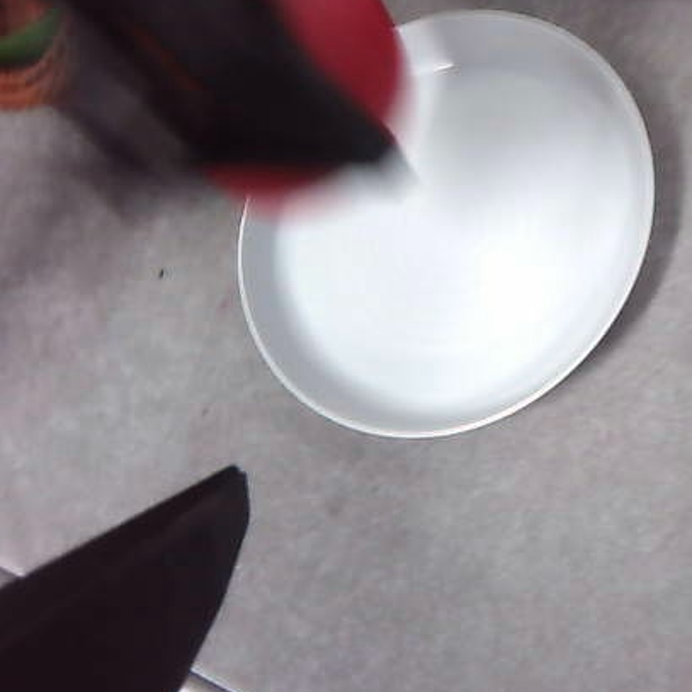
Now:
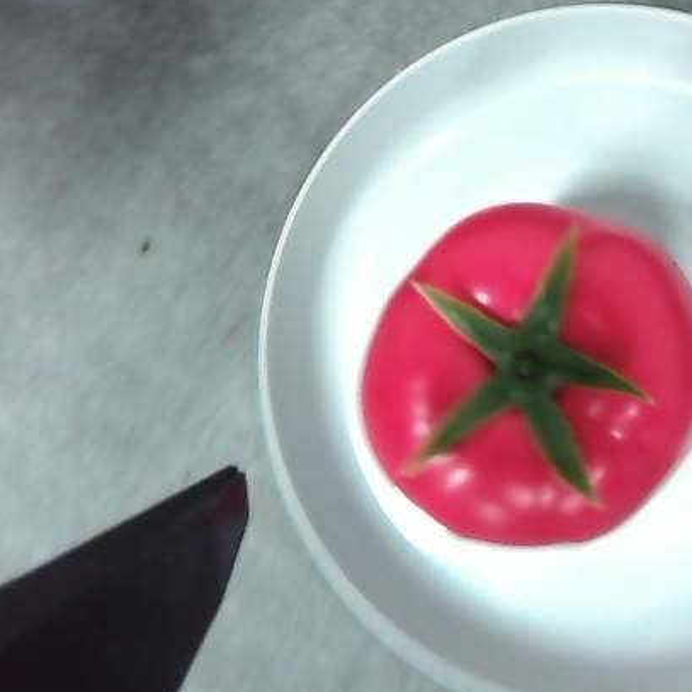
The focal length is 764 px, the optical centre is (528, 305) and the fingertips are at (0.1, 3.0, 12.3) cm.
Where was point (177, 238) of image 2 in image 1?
[182, 260]
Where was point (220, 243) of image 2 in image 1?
[210, 253]
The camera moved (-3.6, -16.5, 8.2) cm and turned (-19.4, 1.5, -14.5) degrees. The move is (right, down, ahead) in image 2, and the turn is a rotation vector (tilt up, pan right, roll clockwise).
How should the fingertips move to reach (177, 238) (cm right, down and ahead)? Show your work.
Same point in image 1: (182, 260)
Lens distortion: small
Corrected for the turn = (182, 260) rotated by (19.4, -1.5, 14.5) degrees = (180, -118)
Parallax in y = -118 - 238 = -356 px
Pixels from centre = -118 - 305 = -423 px
Depth = (focal length * move down - pixels from centre * move ahead) / parallax = (764 * (-16.5) - (-423) * 8.2) / (-356) = (-12606 - (-3468.6)) / (-356) = -9137.4 / (-356) = 25.7 cm
Right of the camera = (x - centre x) * depth / focal length = (177 - 528) * 25.7 / 764 = -11.8 cm
Down from the camera = (y - centre y) * depth / focal length = (238 - 305) * 25.7 / 764 = -2.3 cm
From the fingertips = (right, down, depth) - fingertips = (-11.8, -2.3, 25.7) - (0.1, 3.0, 12.3) = (-11.9, -5.3, 13.4) cm
Would closing now pinch that exact spot? no
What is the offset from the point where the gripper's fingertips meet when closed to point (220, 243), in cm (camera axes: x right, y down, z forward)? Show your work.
Same point in image 1: (210, 253)
Lens distortion: small
Corrected for the turn = (210, 253) rotated by (19.4, -1.5, 14.5) degrees = (212, -118)
Parallax in y = -118 - 243 = -361 px
Pixels from centre = -118 - 305 = -423 px
Depth = (focal length * move down - pixels from centre * move ahead) / parallax = (764 * (-16.5) - (-423) * 8.2) / (-361) = (-12606 - (-3468.6)) / (-361) = -9137.4 / (-361) = 25.3 cm
Right of the camera = (x - centre x) * depth / focal length = (220 - 528) * 25.3 / 764 = -10.2 cm
Down from the camera = (y - centre y) * depth / focal length = (243 - 305) * 25.3 / 764 = -2.1 cm
From the fingertips = (right, down, depth) - fingertips = (-10.2, -2.1, 25.3) - (0.1, 3.0, 12.3) = (-10.3, -5.1, 13.0) cm
Would closing now pinch that exact spot? no
